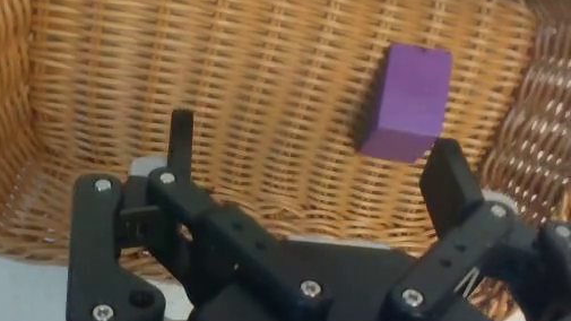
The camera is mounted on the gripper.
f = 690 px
### To bring the purple block at x=406, y=127 to the woven wicker basket at x=62, y=60, is the motion to the right or to the left in the image?
left

### Is the purple block at x=406, y=127 more than 10 mm wide from edge to edge? Reply YES or NO.
YES

### To get to the purple block at x=406, y=127, does the woven wicker basket at x=62, y=60 need to travel up or down in the frame?
down

